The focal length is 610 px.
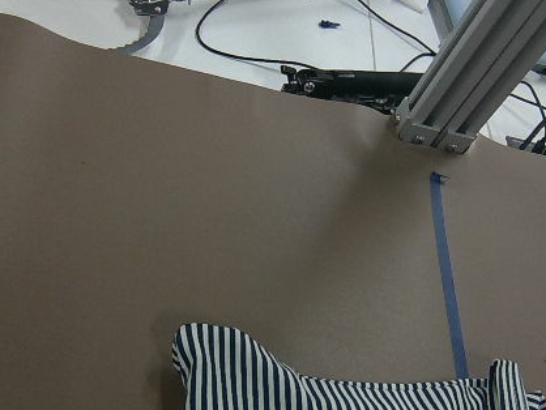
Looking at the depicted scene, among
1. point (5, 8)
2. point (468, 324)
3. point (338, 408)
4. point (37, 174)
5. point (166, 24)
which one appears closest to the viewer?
point (338, 408)

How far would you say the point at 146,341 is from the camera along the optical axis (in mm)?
368

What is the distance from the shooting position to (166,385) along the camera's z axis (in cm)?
35.7

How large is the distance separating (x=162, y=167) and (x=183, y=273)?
0.284 feet

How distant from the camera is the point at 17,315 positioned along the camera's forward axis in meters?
0.35

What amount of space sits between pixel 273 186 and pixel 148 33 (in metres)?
0.29

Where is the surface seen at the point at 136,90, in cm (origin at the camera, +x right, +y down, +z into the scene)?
(-10.5, -8.8, 47.8)

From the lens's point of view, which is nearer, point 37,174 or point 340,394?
point 340,394

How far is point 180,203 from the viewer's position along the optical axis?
43.1cm

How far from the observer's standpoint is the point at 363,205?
1.570ft

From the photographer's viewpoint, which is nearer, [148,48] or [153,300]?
[153,300]

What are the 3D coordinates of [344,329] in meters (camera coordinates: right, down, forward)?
(0.049, 0.085, 0.411)

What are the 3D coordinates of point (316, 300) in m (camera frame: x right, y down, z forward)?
(0.030, 0.066, 0.417)

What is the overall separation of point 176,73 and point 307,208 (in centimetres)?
15.6

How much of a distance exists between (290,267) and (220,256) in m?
0.05

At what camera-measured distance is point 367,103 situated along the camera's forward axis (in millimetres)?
648

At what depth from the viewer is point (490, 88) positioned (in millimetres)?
478

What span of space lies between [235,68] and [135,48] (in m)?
0.11

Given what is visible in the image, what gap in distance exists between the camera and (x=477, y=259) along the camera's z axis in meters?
0.48

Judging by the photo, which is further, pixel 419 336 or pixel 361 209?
pixel 361 209

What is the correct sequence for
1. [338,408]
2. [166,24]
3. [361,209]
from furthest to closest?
[166,24] > [361,209] > [338,408]

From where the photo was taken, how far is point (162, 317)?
380 millimetres

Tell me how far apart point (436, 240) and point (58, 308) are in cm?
28.5
